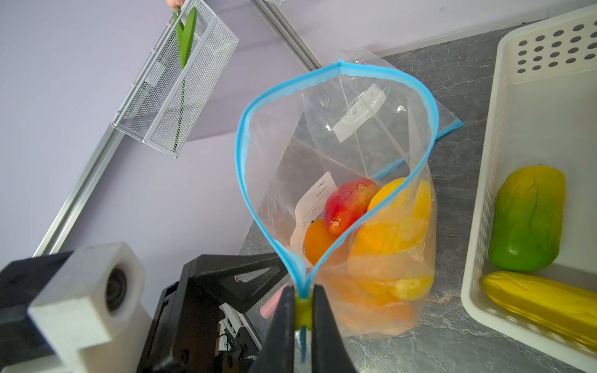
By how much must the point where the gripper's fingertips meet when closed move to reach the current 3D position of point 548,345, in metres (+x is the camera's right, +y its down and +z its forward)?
(0.203, 0.075, 0.076)

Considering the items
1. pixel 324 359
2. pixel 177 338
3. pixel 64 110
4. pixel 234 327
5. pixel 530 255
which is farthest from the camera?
pixel 234 327

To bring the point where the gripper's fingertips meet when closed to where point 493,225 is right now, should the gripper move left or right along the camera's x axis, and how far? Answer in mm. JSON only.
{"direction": "right", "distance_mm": 238}

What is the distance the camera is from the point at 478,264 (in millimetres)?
234

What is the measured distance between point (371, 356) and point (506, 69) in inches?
17.35

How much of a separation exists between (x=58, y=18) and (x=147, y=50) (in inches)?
5.24

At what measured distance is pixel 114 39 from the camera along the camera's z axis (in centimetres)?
43.6

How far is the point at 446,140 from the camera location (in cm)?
35.8

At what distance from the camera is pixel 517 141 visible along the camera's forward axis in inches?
11.58

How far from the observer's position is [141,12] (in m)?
0.454

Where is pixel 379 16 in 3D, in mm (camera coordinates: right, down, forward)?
(184, -354, 479)

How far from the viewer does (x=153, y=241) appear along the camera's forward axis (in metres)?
0.537

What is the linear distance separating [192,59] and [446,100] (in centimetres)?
47.9

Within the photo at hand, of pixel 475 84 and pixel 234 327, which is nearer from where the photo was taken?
pixel 475 84

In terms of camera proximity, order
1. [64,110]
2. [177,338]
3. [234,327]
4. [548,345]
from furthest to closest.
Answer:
[234,327]
[64,110]
[548,345]
[177,338]

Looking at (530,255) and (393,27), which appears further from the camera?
(393,27)

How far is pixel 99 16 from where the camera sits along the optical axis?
41.6 centimetres

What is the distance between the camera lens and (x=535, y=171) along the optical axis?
0.800 ft

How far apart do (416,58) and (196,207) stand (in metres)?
0.651

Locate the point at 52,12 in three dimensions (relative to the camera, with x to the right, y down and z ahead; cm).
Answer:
(-45.1, -28.6, 38.0)

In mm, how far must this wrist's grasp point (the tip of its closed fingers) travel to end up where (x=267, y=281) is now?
84

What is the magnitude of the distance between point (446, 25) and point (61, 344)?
0.636m

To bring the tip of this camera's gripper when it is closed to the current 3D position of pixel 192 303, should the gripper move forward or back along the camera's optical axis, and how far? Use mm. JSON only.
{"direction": "forward", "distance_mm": 54}

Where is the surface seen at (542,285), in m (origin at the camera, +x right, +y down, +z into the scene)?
(0.243, 0.098, 0.209)

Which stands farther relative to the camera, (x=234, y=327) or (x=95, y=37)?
(x=234, y=327)

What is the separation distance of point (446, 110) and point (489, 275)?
26.2 centimetres

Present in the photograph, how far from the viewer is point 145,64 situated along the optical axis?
45.2 cm
